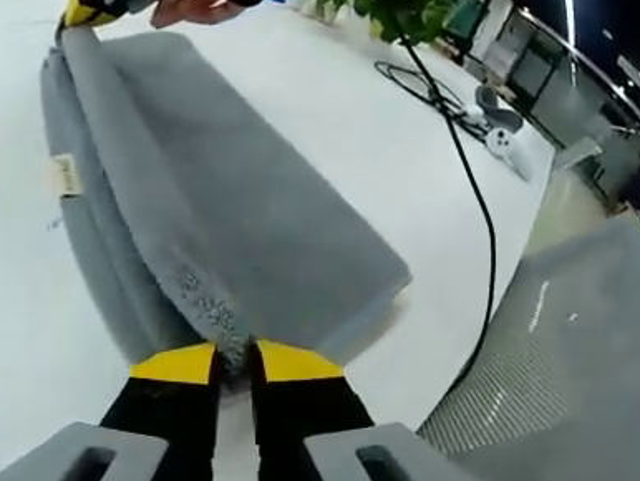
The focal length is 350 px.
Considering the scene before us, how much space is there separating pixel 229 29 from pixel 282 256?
1.515ft

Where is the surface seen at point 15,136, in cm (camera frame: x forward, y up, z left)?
(16.3, 6.3, 20.3)

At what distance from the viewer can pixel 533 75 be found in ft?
16.642

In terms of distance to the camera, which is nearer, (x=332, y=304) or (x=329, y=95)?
(x=332, y=304)

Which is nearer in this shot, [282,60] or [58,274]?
[58,274]

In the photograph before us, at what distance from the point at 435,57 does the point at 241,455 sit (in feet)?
5.311

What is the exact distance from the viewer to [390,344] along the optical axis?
21.6 cm

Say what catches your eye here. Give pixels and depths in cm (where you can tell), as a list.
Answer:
- black cable (471, 181)
- grey towel (213, 213): 20.7 cm
- small pale label (68, 176): 17.1 cm

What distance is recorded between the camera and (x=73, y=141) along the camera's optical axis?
0.185m

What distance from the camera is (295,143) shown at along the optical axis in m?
0.325

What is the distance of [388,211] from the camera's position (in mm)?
323

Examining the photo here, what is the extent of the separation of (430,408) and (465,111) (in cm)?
66.7

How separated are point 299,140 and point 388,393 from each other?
244 mm

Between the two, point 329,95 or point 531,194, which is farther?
point 531,194

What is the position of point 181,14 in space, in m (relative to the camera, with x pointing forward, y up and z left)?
(0.236, 0.191, 0.112)

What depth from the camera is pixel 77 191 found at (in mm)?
168

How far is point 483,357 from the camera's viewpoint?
0.818 ft

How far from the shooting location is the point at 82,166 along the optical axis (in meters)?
0.177
